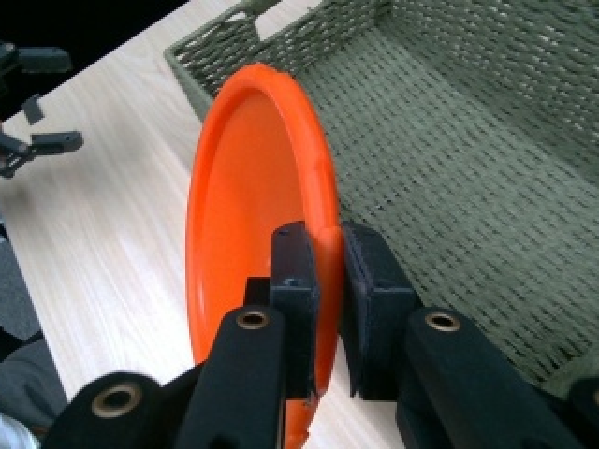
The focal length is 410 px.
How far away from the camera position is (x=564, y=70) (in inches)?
13.43

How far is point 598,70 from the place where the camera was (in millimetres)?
319

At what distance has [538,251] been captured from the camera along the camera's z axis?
13.24 inches

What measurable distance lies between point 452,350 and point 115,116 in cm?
52.6

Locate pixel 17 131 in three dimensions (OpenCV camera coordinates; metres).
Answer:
(-0.371, -0.122, 0.516)

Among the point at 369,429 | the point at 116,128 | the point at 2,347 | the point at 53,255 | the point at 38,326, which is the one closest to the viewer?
the point at 369,429

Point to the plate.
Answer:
(246, 197)

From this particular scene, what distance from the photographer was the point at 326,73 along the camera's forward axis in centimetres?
45.4

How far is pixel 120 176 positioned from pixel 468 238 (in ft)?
1.205

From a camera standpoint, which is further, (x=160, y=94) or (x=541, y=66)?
(x=160, y=94)

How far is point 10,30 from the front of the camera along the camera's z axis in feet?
2.127

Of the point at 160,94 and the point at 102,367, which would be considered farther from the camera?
the point at 160,94

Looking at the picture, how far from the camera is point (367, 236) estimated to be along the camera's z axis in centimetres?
9.4

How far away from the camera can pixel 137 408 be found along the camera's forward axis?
0.052m

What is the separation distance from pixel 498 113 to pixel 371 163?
0.427ft

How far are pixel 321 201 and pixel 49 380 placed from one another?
498 millimetres

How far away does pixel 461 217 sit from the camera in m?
0.359

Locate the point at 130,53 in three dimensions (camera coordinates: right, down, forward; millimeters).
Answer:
(-232, -234, 544)
